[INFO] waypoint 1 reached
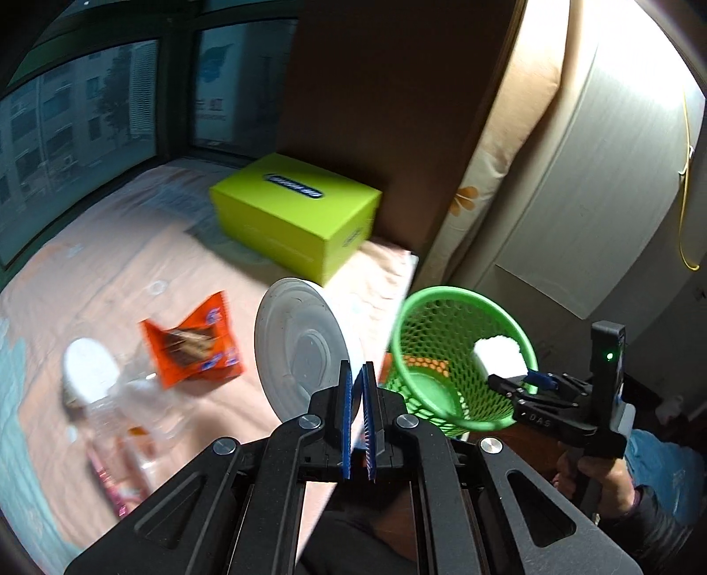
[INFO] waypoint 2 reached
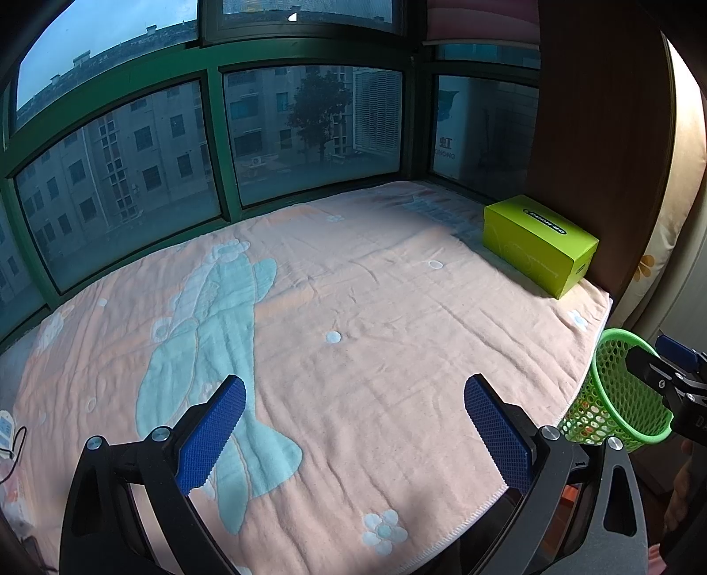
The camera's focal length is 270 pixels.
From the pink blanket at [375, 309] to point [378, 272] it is 8.8 cm.
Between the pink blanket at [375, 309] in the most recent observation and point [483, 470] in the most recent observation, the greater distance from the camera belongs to the pink blanket at [375, 309] in the most recent observation.
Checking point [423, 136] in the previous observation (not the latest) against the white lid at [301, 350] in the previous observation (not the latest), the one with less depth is the white lid at [301, 350] in the previous observation (not the latest).
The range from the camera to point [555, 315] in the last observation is 34.4 cm.
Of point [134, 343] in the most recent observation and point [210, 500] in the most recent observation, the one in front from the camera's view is point [210, 500] in the most recent observation.
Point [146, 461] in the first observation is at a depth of 16.8 cm.
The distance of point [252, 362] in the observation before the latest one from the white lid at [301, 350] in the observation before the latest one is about 14.5 cm.
